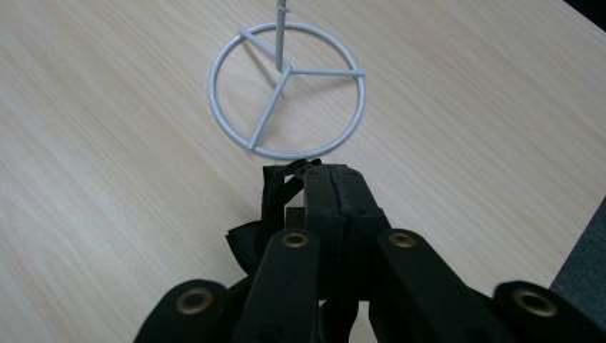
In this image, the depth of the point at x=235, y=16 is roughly 29.3 centimetres.
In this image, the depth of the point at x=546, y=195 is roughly 27.5 centimetres.
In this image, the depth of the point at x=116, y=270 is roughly 21.7 centimetres.
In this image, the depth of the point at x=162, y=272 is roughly 22.0 centimetres.
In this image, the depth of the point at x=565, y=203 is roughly 27.4 centimetres.
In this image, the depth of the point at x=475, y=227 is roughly 25.8 centimetres.
